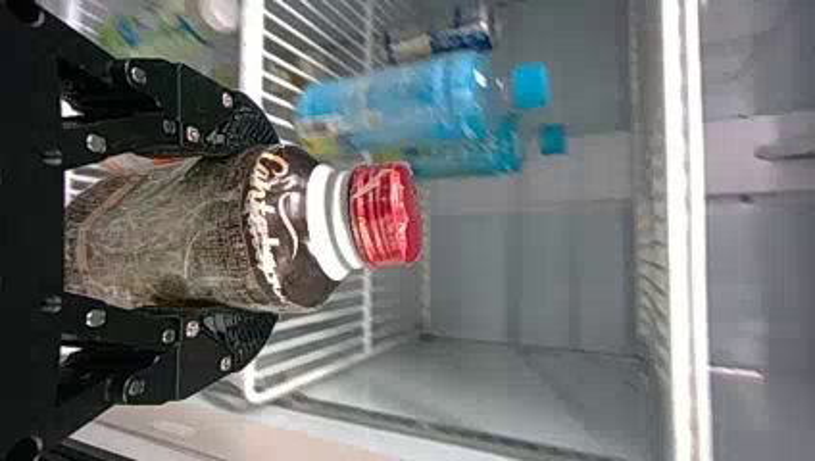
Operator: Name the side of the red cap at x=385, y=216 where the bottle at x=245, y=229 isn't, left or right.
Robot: right
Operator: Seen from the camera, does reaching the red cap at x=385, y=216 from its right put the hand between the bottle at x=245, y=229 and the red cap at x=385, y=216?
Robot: no
